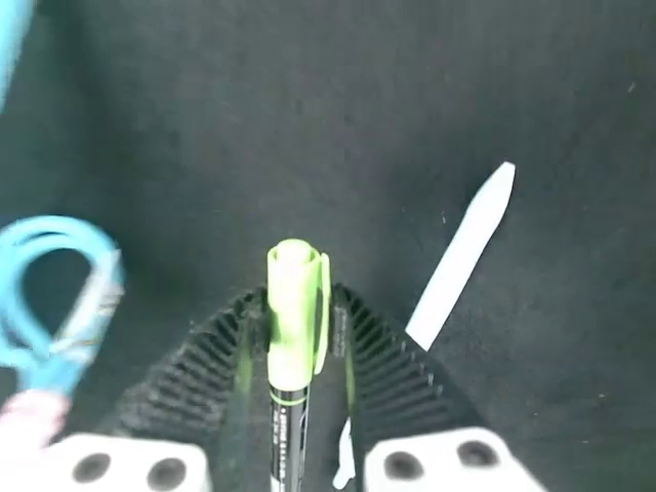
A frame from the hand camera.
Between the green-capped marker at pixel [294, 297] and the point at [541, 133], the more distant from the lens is the point at [541, 133].
